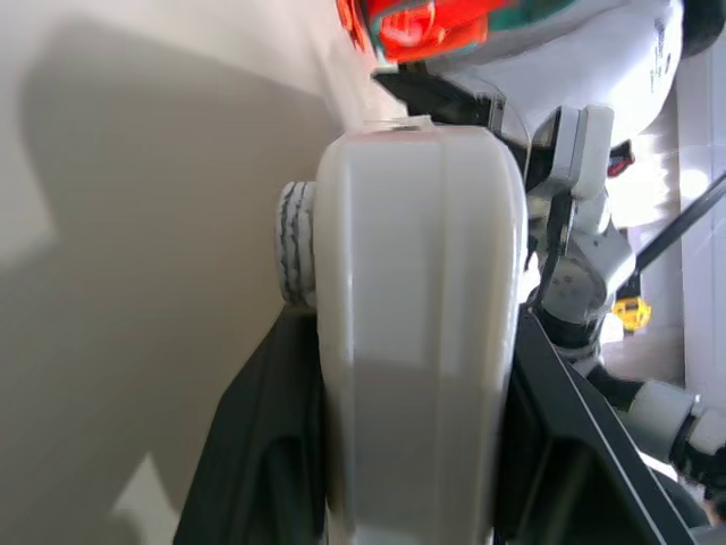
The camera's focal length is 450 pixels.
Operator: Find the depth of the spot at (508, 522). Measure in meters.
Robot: 0.063
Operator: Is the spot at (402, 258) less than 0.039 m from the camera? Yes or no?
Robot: no
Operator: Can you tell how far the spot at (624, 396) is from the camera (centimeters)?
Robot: 38.3
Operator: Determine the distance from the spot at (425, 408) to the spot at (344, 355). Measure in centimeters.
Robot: 1.4
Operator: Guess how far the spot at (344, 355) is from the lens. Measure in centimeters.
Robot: 6.2
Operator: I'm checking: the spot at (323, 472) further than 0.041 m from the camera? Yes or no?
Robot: yes
